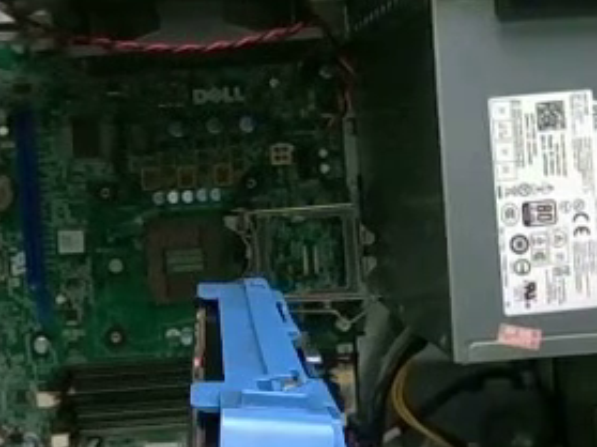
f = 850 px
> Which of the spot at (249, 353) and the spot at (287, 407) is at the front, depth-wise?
The spot at (287, 407).
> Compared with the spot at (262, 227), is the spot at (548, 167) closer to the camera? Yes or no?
Yes.
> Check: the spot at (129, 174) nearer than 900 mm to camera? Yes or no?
Yes.
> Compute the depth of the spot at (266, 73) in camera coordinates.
Around 432 mm.
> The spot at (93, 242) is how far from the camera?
Around 429 mm.
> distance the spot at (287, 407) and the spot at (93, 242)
Around 308 mm.
